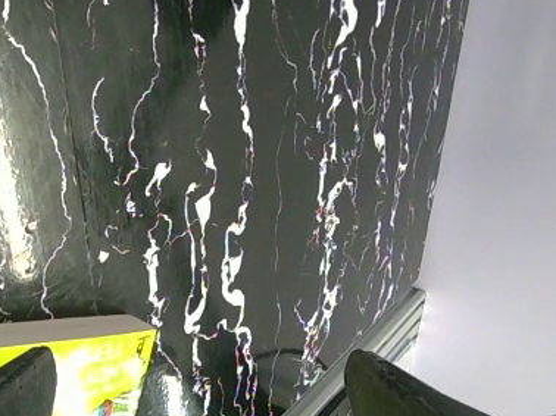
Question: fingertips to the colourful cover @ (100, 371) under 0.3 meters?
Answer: yes

